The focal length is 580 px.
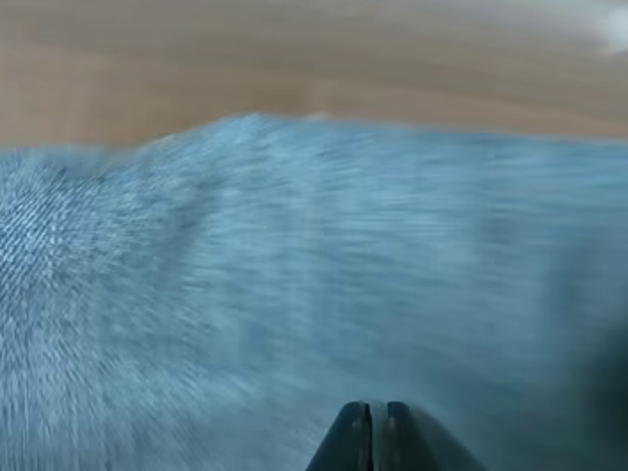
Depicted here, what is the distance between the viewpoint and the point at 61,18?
222 mm

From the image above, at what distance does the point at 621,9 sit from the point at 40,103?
0.824 feet

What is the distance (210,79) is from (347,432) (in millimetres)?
172

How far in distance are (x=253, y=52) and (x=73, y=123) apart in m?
0.070

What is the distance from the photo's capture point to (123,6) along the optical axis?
0.225m

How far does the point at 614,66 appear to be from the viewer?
0.247 meters

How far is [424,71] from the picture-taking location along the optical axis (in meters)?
0.235

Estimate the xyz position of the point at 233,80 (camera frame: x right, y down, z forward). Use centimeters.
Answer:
(-3.0, -5.9, 22.3)

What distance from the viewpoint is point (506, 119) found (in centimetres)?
23.5

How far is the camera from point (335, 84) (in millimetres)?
229

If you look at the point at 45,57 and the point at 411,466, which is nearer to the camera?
the point at 411,466

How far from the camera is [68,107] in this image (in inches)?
8.43

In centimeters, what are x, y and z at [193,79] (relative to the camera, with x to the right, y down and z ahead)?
(-4.4, -5.9, 22.2)

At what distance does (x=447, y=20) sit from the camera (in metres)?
0.242

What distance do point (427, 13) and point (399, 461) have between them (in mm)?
213

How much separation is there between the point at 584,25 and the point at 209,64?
0.168 m

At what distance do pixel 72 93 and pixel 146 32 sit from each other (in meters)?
0.035

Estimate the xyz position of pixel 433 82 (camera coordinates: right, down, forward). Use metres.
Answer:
(0.050, -0.063, 0.235)

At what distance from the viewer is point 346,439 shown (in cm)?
7.8
